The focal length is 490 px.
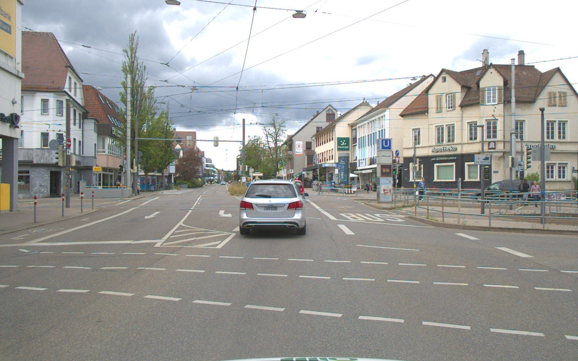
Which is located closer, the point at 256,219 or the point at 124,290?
the point at 124,290

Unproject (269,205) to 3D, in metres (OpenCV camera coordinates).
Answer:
(-0.62, 0.67, 12.28)

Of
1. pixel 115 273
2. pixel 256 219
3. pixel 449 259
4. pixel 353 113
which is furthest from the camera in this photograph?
pixel 353 113

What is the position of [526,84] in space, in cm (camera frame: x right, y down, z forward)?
(2309, -884, 4818)

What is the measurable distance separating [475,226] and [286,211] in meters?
6.90

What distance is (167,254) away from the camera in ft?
31.9

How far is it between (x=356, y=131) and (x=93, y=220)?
60.0 meters

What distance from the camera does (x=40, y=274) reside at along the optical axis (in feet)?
26.0

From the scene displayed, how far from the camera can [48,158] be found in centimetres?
4457

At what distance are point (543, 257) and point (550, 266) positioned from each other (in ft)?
3.56

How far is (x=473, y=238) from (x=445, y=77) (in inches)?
1606

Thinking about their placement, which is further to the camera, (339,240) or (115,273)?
(339,240)

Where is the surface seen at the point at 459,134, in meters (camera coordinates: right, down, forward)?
(16.81, -4.13, 49.34)

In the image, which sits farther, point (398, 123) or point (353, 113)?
point (353, 113)

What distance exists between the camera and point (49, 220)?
18728 millimetres

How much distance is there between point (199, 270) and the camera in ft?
26.6

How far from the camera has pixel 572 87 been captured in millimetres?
47441

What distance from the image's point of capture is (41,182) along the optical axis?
4439cm

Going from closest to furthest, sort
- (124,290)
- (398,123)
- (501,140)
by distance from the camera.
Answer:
1. (124,290)
2. (501,140)
3. (398,123)

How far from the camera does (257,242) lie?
11858 mm

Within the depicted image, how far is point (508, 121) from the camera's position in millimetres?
46707

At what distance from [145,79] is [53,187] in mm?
18580

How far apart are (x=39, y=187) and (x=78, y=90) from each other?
13.8 metres
